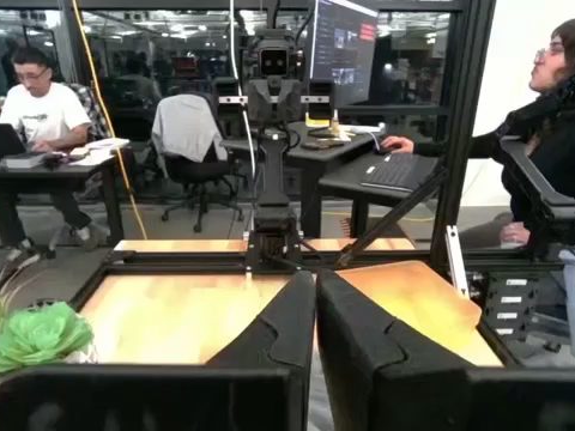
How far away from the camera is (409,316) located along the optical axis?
70.1 cm

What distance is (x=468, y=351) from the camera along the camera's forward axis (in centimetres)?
62.3

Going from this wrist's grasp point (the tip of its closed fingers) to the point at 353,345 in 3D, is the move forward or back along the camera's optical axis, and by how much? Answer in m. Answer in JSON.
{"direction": "back", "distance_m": 0.042}

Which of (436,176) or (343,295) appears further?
(436,176)

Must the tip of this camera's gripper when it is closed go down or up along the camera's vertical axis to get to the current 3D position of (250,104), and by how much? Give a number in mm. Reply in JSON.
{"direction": "up", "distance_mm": 185}

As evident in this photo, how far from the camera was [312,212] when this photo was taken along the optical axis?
52.96 inches

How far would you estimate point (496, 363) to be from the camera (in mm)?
600

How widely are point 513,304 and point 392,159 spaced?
75.1 centimetres

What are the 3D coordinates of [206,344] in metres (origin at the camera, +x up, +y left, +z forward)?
(-0.212, 0.134, 0.634)

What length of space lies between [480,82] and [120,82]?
11.327ft

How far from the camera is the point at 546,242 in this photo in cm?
85.8

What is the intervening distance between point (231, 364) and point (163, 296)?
75.7 centimetres

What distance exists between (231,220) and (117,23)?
198.2cm

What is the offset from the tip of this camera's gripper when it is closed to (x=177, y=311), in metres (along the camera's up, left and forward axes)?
(-0.159, 0.213, 0.606)

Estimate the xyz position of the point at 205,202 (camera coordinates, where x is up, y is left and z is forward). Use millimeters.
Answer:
(111, 738, 3466)

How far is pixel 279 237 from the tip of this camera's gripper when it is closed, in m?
0.730

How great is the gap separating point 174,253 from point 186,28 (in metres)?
3.071

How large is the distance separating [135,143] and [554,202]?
348.6 centimetres

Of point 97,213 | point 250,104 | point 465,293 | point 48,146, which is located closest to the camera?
point 250,104

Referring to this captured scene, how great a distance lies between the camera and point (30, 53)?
7.436ft

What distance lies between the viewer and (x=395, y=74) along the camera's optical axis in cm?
358.4

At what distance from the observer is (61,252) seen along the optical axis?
277.4 centimetres

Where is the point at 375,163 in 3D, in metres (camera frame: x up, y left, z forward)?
(0.195, -0.329, 1.465)

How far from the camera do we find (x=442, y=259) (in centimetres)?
84.5

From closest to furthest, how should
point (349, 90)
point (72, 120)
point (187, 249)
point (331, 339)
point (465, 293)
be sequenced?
point (331, 339)
point (465, 293)
point (187, 249)
point (349, 90)
point (72, 120)

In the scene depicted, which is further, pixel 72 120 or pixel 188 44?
pixel 188 44

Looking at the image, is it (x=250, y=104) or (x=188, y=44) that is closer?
(x=250, y=104)
